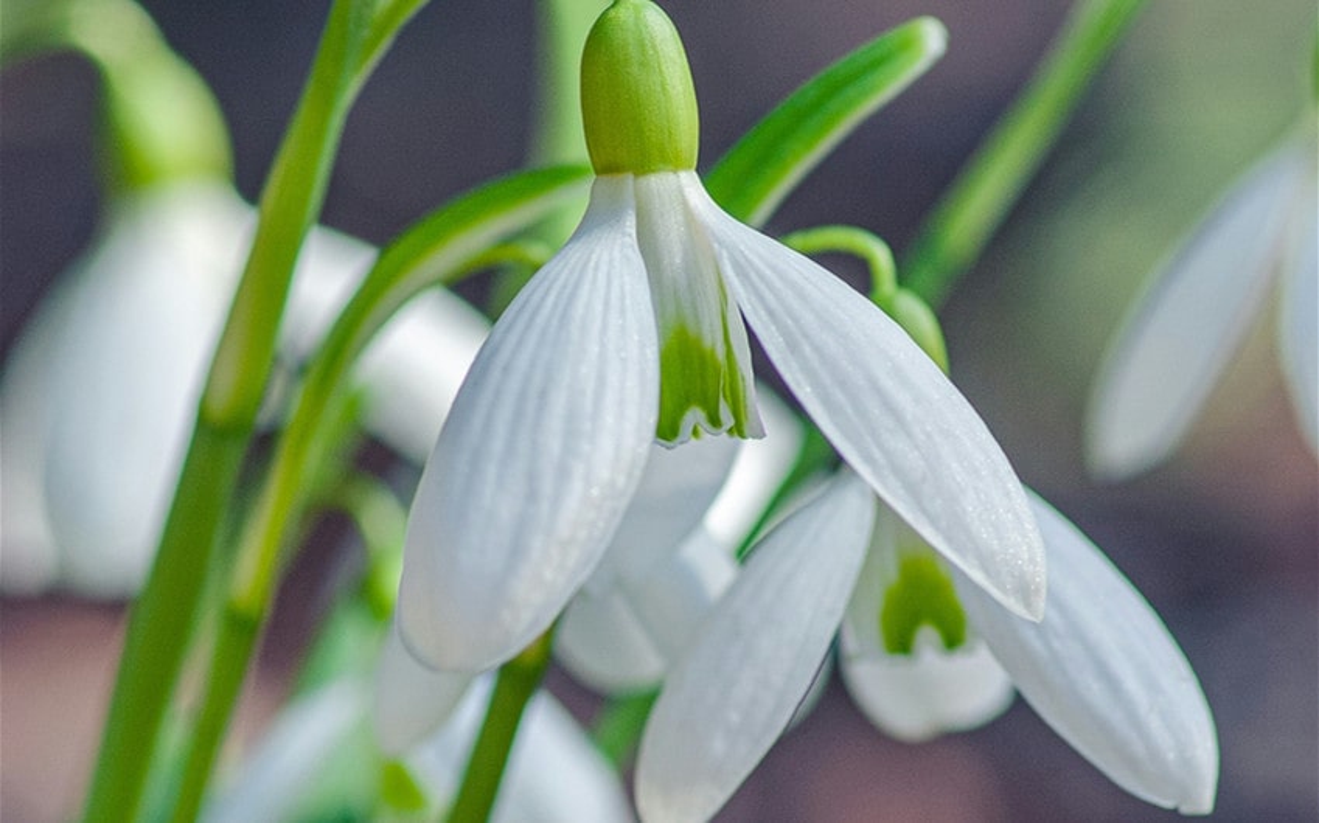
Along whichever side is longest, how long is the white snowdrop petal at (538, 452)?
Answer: 2.1 centimeters
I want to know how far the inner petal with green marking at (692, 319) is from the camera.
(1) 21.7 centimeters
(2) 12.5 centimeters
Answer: 2
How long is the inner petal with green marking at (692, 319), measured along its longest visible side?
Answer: 1.2 centimeters
